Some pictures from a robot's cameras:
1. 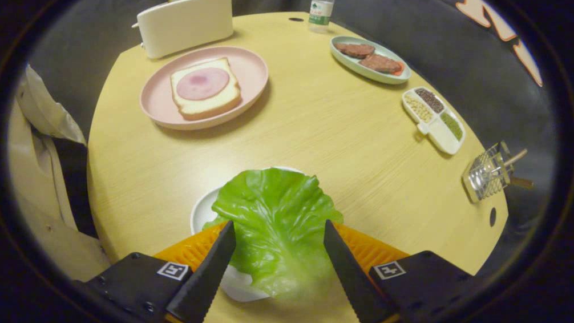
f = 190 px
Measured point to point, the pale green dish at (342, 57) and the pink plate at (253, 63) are 179mm apart.
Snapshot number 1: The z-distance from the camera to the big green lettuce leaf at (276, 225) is 144mm.
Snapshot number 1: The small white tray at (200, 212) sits 171mm from the camera.
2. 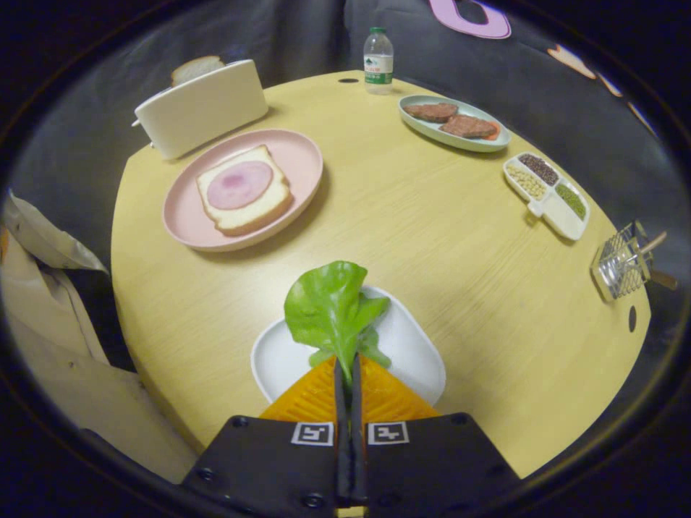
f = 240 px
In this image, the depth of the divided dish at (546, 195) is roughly 236mm.
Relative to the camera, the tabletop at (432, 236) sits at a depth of 232mm.
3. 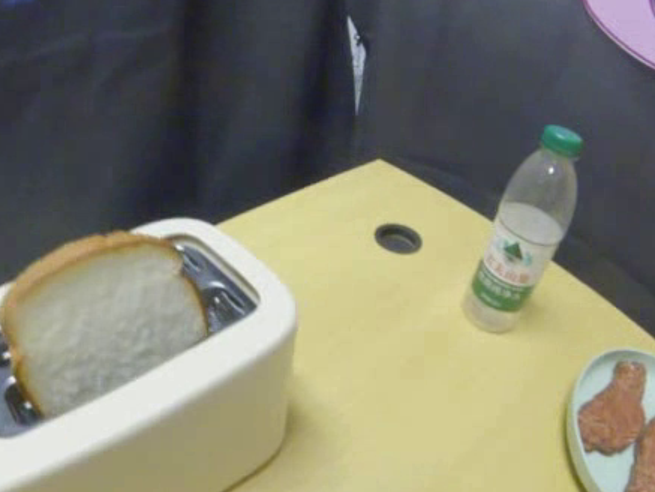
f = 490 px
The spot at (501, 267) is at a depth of 419mm.
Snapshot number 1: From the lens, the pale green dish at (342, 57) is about 308mm away.
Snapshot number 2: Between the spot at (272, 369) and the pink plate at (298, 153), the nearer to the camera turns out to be the spot at (272, 369).
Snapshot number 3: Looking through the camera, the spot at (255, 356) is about 215mm away.
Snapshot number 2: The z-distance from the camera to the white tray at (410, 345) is 178mm.
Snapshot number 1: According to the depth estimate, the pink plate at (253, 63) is 268mm from the camera.
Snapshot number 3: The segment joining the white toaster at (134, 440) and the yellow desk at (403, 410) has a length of 255mm.
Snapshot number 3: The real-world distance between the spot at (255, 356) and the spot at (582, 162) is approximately 527mm.
